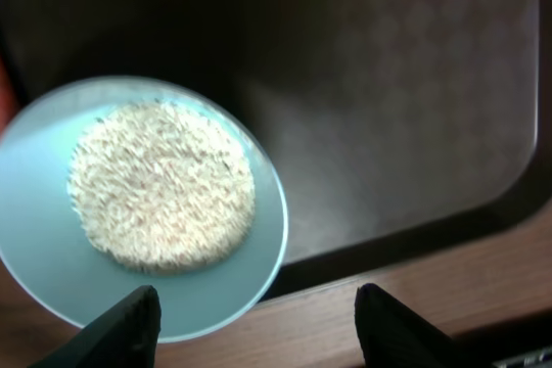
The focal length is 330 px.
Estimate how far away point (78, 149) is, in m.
0.157
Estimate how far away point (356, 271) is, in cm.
19.1
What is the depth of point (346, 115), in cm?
16.7
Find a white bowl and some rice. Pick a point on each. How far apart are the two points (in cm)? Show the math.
White bowl: pixel (41, 267), depth: about 14.7 cm
Rice: pixel (164, 184), depth: about 16.3 cm
Difference in the image plane: about 6.3 cm
Depth difference = 16.3 - 14.7 = 1.6 cm
Straight-line distance = sqrt(difference in the image plane^2 + depth difference^2) = sqrt(6.3^2 + 1.6^2) = 6.5 cm
